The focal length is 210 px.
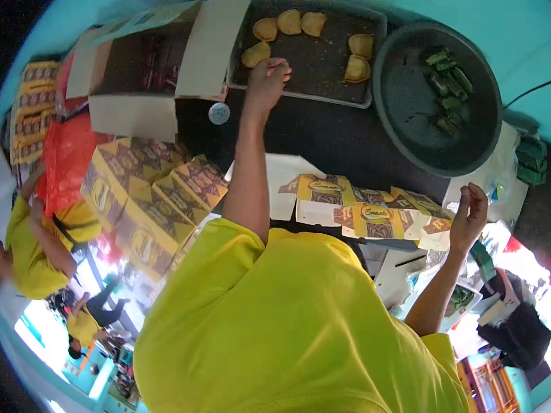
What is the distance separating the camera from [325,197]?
1.313ft

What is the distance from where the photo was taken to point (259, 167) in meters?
0.338

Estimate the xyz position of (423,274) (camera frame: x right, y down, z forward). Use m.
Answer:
(0.537, 0.254, 0.609)

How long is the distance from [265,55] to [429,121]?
1.557 feet

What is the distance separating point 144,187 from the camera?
0.335 m

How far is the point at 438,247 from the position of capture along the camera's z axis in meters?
0.538

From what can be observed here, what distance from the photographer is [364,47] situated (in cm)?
37.8

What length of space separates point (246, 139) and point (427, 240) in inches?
22.97

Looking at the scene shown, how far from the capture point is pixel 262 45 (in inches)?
16.95

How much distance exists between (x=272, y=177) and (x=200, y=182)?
308mm

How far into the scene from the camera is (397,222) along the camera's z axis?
424mm

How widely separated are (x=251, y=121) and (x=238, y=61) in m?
0.282

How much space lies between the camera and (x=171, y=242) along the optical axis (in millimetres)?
308

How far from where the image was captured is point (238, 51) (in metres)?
0.438

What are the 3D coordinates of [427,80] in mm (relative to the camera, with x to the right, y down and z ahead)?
(397, -351, 385)

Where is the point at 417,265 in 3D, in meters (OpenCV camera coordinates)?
(0.552, 0.234, 0.672)
